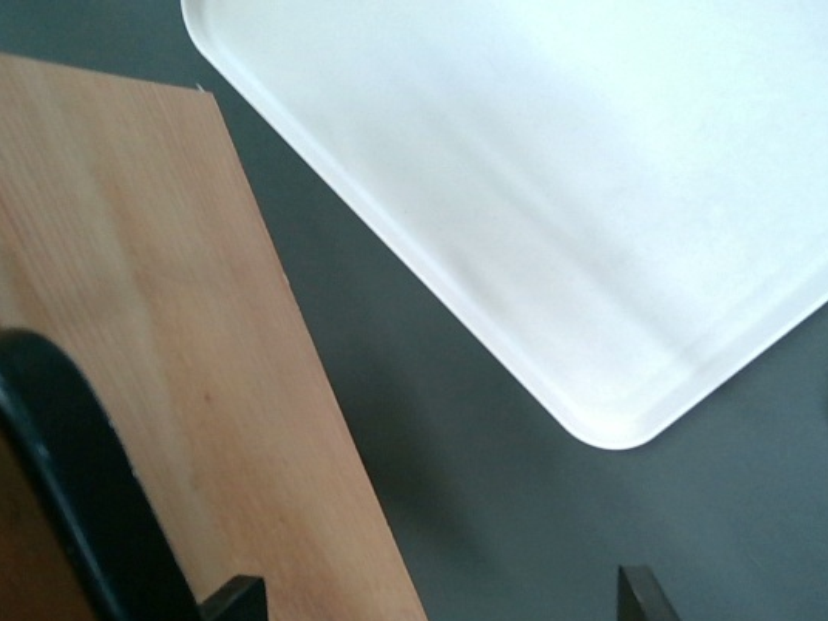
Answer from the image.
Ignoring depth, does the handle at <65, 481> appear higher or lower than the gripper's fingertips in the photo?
Higher.
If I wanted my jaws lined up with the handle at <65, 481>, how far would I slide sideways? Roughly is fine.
Left: 48 mm.
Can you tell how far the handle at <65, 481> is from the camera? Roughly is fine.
Approximately 83 mm.
